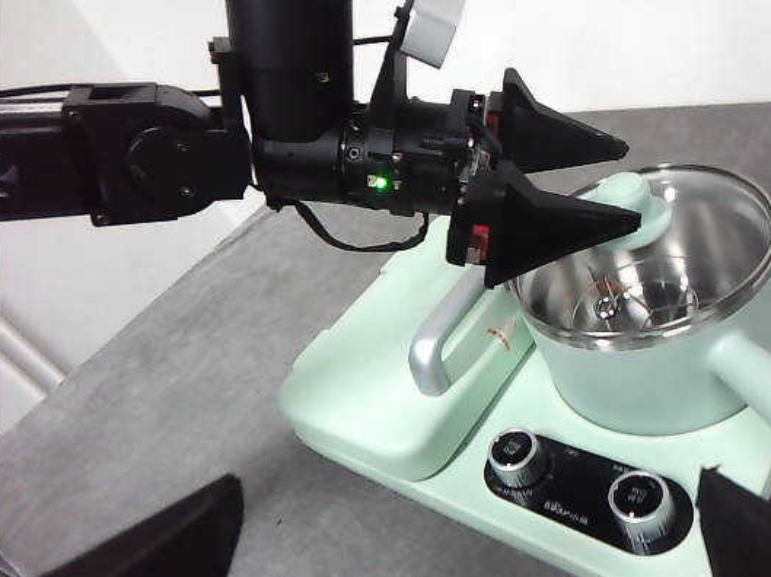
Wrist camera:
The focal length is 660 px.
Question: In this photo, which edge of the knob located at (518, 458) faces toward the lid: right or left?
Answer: right

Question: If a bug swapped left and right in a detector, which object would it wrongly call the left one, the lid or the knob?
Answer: the lid

